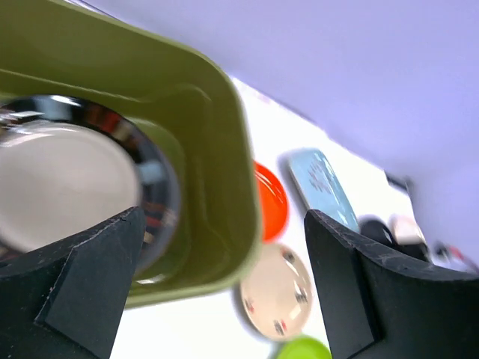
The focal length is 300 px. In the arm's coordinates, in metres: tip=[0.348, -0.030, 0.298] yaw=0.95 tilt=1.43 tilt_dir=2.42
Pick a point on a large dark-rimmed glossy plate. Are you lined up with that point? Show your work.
Large dark-rimmed glossy plate: pixel (60, 187)
Where the gripper would land, going straight down: (100, 289)
Gap right in the picture ≈ -0.073 m
Gap up in the picture ≈ 0.085 m
Picture right, in the arm's axes = (cos(yaw), sin(yaw)) = (cos(0.95), sin(0.95)) = (0.582, 0.813)
Picture up, in the arm's axes = (-sin(yaw), cos(yaw)) = (-0.813, 0.582)
Move = gap right × picture right + gap up × picture up = -0.073 × (0.582, 0.813) + 0.085 × (-0.813, 0.582) = (-0.112, -0.010) m
Target = tip + move = (0.348, -0.030) + (-0.112, -0.010) = (0.236, -0.040) m
Distance to move = √((-0.112)² + (-0.010)²) = 0.112 m
Lined up (within 0.02 m)? 0.112 ≥ 0.02, so no
